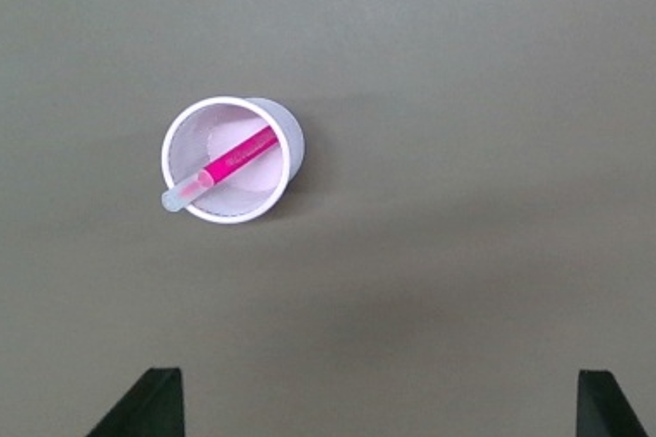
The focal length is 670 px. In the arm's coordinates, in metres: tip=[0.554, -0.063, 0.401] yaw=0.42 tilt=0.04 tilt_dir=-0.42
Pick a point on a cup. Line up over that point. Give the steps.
Cup: pixel (216, 124)
Spot straight below the gripper: (400, 150)
Error right in the picture: about -0.146 m
Error up in the picture: about 0.027 m
Picture right, in the arm's axes = (cos(yaw), sin(yaw)) = (cos(0.42), sin(0.42)) = (0.913, 0.408)
Picture up, in the arm's axes = (-sin(yaw), cos(yaw)) = (-0.408, 0.913)
Move = error right * picture right + error up * picture up = -0.146 * (0.913, 0.408) + 0.027 * (-0.408, 0.913) = (-0.144, -0.035) m
New position = tip + move = (0.554, -0.063) + (-0.144, -0.035) = (0.410, -0.098) m
Length of the move = sqrt((-0.144)^2 + (-0.035)^2) = 0.148 m
Lined up already (within 0.02 m)? 0.148 >= 0.02, so no
